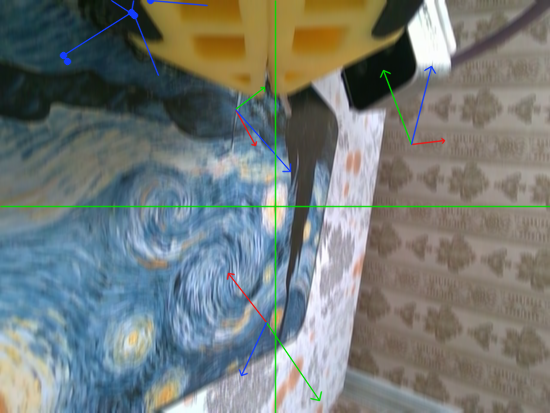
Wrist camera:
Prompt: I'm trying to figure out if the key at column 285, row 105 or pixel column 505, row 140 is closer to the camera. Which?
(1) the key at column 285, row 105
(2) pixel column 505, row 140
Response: 1

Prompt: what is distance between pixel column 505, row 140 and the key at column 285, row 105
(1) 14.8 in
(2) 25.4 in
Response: 2

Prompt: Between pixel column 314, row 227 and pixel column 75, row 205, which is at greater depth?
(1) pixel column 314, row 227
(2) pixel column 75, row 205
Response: 1

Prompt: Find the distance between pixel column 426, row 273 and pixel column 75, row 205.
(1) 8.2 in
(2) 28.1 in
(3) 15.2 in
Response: 2

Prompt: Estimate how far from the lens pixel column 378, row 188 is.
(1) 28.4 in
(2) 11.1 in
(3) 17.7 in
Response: 1

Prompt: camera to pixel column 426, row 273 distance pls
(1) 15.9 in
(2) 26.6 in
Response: 2

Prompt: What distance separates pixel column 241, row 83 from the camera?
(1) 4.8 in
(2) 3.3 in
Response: 2

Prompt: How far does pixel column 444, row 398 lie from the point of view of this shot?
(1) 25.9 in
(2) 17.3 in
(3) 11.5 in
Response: 1

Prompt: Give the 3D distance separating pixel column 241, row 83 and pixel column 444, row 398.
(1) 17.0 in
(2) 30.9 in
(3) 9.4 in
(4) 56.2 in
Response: 2

